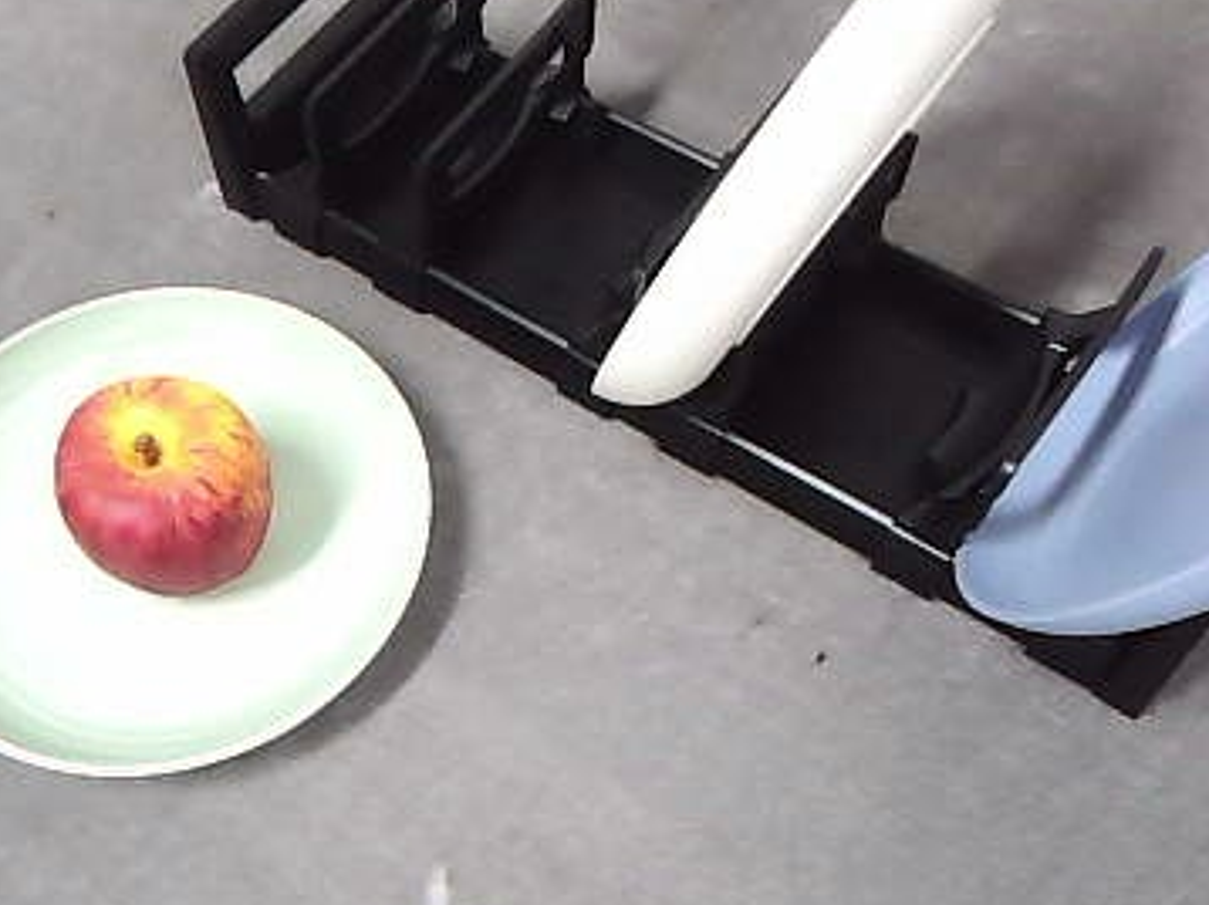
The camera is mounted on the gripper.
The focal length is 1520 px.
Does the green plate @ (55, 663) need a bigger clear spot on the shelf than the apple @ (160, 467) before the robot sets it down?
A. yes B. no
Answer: A.
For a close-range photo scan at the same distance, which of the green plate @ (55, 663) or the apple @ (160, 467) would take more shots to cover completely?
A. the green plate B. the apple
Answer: A.
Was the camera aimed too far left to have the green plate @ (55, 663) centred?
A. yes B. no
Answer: B.
